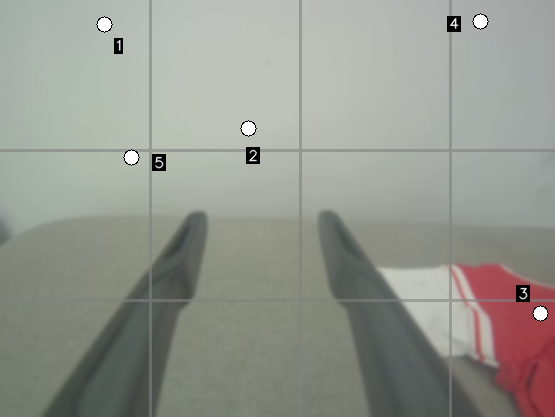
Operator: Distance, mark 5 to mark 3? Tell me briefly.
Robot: They're about 705 mm apart.
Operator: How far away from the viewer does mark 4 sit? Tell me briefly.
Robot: Roughly 551 mm.
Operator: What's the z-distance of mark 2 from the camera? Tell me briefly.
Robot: Mark 2 sits about 604 mm away.
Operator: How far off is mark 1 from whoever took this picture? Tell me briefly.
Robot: Somewhere near 495 mm.
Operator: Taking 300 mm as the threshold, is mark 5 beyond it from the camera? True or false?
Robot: True
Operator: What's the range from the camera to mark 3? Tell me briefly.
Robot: Approximately 277 mm.
